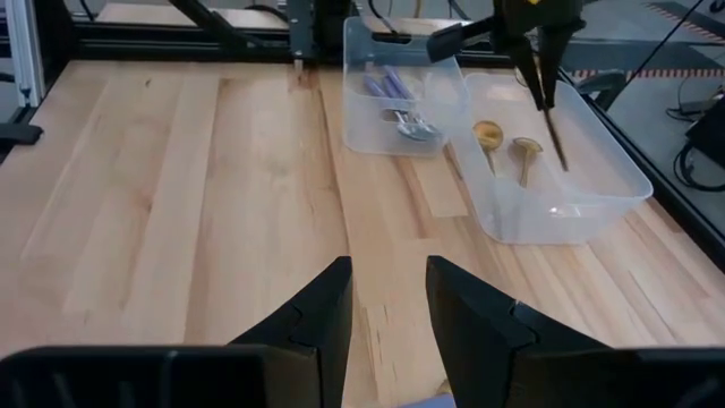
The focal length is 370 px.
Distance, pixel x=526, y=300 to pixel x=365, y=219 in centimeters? 17.1 cm
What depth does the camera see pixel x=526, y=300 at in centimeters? 33.8 cm
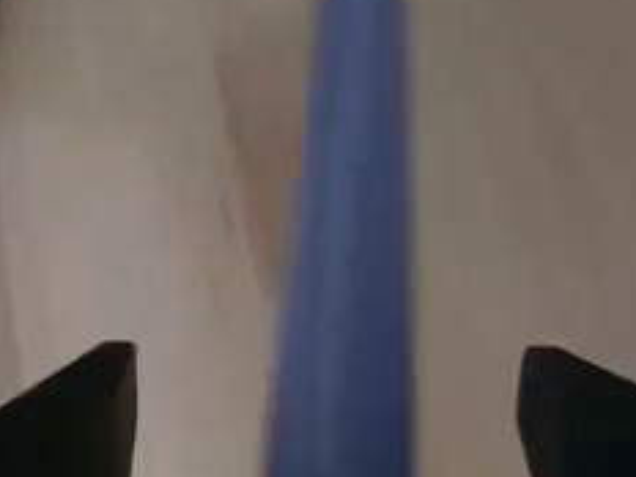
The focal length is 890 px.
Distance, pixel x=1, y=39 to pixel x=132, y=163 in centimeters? 9.7 cm
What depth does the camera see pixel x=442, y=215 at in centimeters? 19.3 cm
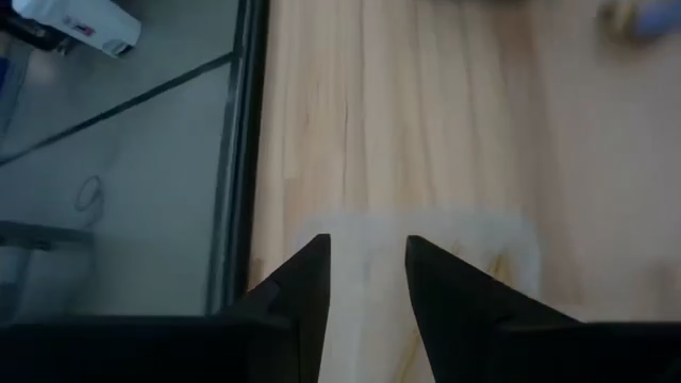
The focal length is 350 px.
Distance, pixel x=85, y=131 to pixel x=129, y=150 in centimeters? 71.4 cm
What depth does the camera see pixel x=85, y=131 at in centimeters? 251.4 cm
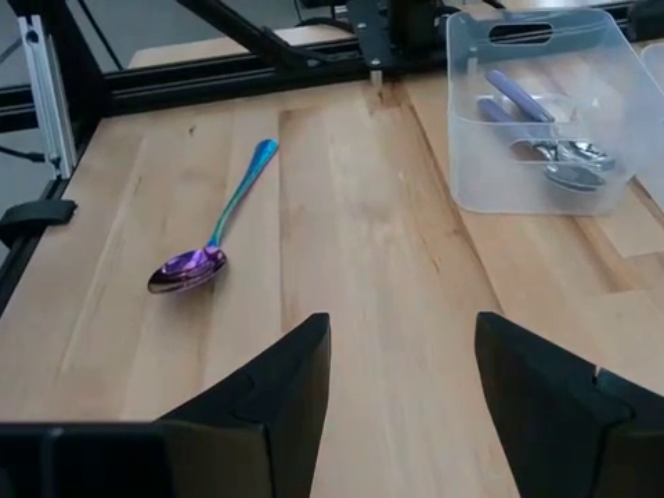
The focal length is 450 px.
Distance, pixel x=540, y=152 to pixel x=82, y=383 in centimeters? 33.4 cm
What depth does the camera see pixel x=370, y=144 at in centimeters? 41.9 cm
